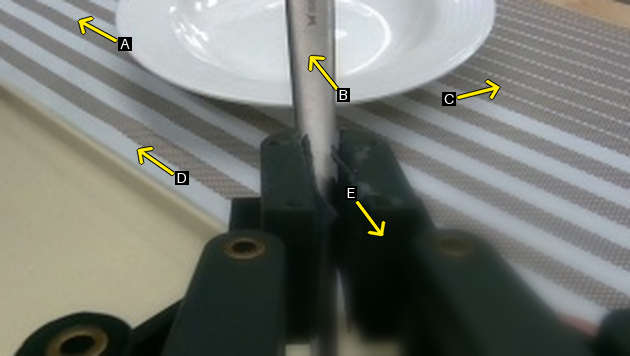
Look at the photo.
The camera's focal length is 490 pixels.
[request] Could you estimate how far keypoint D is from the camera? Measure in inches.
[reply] 9.6
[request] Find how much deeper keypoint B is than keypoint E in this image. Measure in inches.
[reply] 1.1
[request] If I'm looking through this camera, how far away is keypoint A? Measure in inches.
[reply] 13.0
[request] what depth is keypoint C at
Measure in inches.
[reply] 11.1
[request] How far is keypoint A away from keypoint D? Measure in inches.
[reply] 5.8
